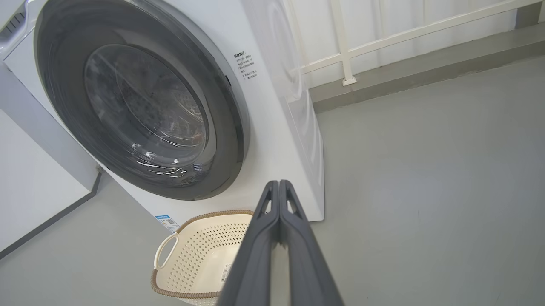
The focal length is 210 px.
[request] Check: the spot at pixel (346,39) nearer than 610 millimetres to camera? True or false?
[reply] false
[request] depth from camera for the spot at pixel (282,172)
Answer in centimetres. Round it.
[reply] 47 centimetres
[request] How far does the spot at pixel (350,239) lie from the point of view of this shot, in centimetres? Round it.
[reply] 51 centimetres
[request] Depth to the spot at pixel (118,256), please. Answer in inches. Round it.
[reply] 32 inches
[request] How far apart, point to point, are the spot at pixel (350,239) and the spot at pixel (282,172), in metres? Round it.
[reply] 0.24 metres
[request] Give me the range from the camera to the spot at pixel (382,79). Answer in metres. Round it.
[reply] 0.98 metres
